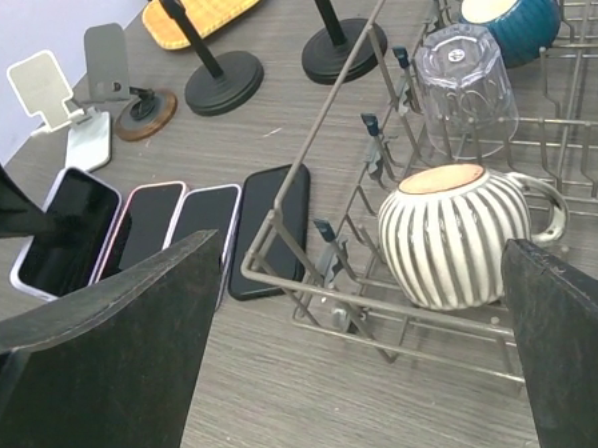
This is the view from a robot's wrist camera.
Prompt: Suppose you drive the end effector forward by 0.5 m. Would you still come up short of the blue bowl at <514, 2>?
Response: No

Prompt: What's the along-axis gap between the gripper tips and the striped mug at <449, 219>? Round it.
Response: 0.10 m

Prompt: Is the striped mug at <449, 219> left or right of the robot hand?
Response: Right

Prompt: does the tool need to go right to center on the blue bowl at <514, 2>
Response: Yes

